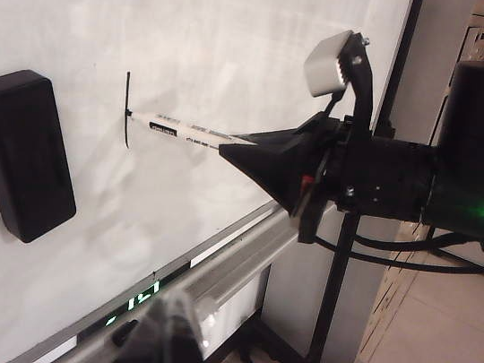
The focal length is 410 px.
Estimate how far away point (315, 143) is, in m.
0.29
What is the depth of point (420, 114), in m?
1.03
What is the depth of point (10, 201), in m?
0.30
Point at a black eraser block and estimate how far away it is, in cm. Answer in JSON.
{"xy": [12, 111], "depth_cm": 26.9}
